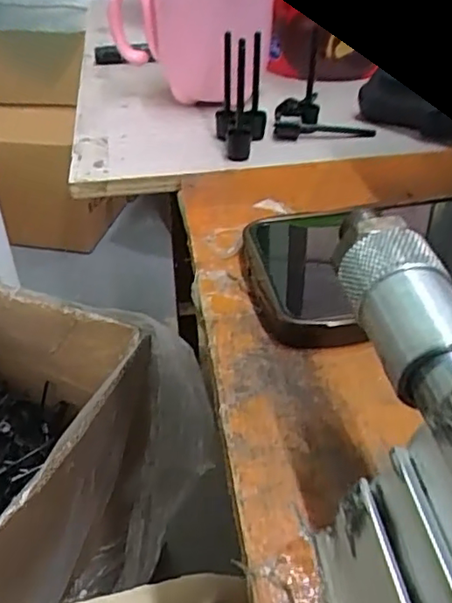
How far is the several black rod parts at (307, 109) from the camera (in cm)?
38.2
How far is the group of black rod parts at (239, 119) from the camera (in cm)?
35.7
